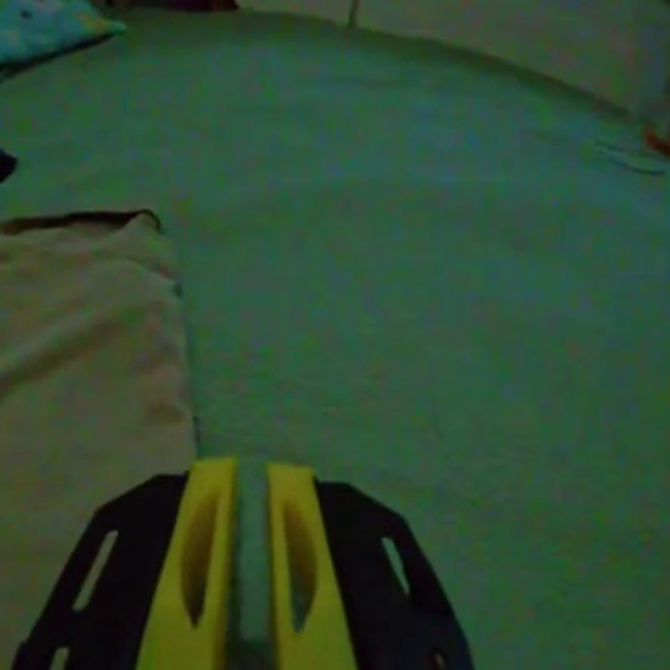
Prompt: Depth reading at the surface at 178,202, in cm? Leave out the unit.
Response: 47

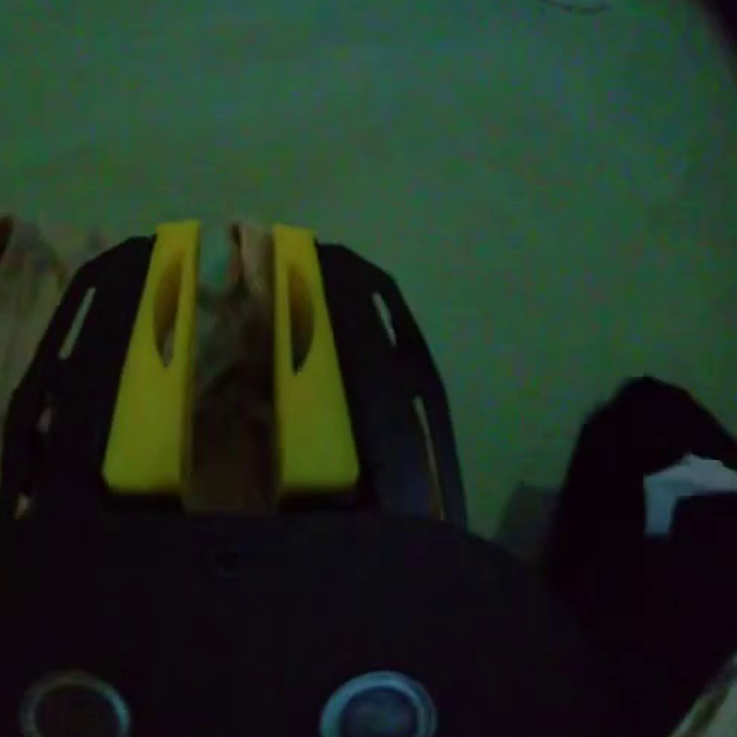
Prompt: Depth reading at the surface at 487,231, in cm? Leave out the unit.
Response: 40

